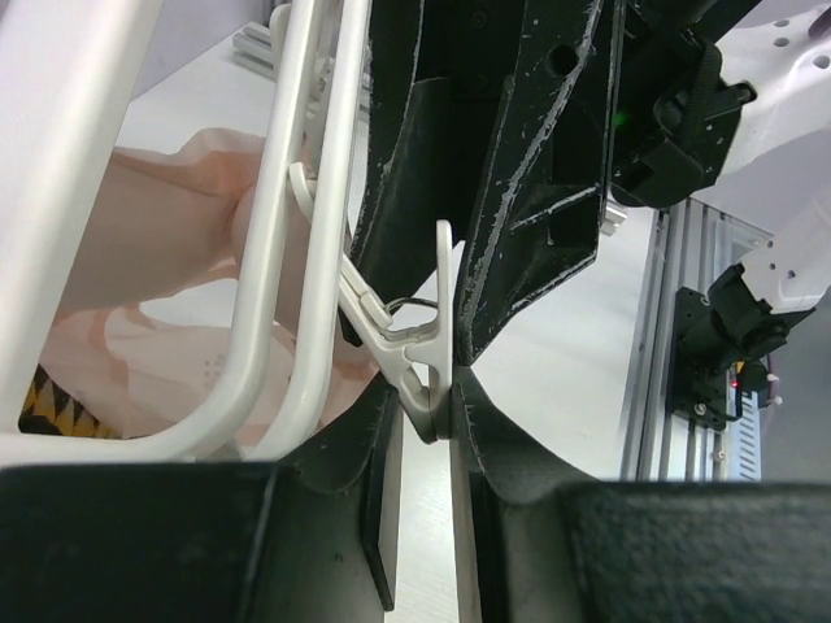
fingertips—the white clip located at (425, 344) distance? About 0.8 inches.
